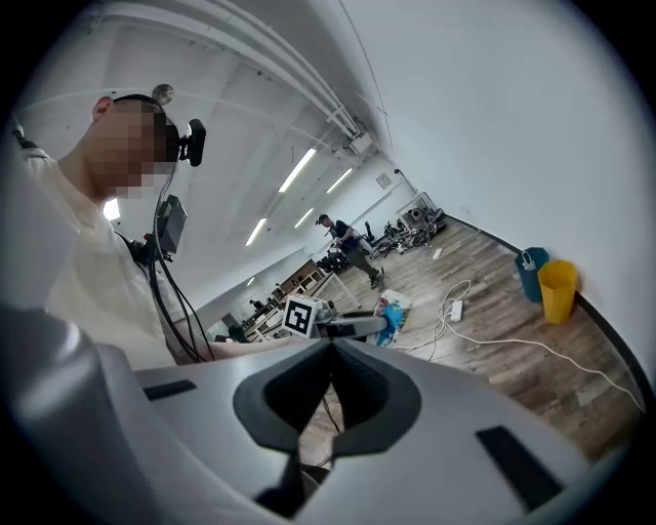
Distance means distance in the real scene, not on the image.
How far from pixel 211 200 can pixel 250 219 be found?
5.769 ft

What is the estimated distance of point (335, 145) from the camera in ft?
12.751

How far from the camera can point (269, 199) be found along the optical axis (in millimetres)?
4583

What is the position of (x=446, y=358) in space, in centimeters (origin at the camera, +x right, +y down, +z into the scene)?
(83.5, 67.3, 84.8)

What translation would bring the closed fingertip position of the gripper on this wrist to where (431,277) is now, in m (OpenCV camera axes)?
(1.399, 0.127, 1.792)

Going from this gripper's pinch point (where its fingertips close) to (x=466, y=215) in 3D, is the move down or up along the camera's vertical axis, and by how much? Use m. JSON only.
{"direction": "up", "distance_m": 0.830}

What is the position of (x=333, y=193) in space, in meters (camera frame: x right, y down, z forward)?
(0.158, -2.770, 5.707)

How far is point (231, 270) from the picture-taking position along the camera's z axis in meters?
5.102

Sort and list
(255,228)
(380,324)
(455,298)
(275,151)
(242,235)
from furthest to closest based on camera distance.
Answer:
(242,235), (255,228), (275,151), (455,298), (380,324)

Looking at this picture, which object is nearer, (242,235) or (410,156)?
(410,156)

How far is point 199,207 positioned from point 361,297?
427.2 cm

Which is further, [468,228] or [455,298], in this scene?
[468,228]

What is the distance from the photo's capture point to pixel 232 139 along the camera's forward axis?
2.172 m

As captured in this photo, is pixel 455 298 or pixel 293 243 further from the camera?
pixel 293 243

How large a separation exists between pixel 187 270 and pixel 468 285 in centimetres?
644.8

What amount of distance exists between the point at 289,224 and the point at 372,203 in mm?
3423

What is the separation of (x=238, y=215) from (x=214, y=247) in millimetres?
1425

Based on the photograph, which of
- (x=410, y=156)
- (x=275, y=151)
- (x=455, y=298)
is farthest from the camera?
(x=275, y=151)

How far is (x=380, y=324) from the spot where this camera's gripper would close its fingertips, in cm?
16.8

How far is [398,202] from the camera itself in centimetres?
531.1

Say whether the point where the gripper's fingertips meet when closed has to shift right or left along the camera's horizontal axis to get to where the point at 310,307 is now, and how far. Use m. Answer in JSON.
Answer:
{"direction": "left", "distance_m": 0.029}

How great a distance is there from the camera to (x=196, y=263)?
4103mm

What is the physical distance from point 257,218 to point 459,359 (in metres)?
5.841

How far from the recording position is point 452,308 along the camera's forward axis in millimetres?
1150

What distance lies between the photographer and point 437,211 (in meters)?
3.570

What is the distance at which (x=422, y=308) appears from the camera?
153.2 cm

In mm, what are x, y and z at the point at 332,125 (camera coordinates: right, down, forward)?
(78, -3584, 3204)
